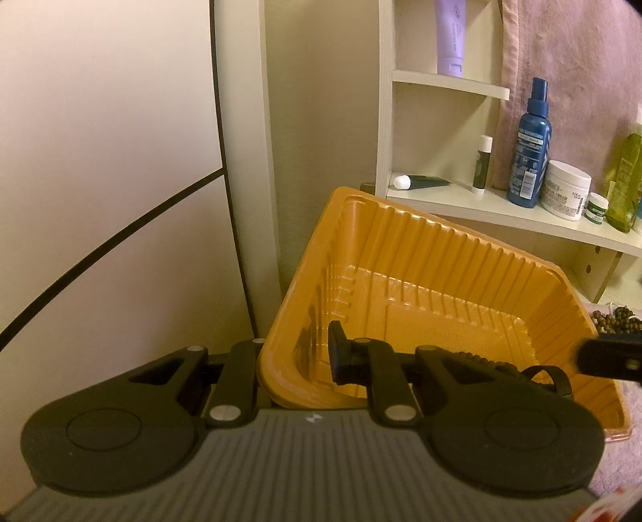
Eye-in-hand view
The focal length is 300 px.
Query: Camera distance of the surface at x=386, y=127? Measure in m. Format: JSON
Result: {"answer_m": 0.264}
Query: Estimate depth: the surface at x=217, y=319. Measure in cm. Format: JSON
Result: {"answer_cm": 42.8}
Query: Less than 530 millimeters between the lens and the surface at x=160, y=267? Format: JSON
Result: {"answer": true}
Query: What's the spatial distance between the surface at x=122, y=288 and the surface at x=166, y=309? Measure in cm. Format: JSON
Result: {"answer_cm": 7.5}
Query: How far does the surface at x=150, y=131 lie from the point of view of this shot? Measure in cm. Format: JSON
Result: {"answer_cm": 25.0}
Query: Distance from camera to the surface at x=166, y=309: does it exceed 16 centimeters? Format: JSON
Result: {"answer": true}
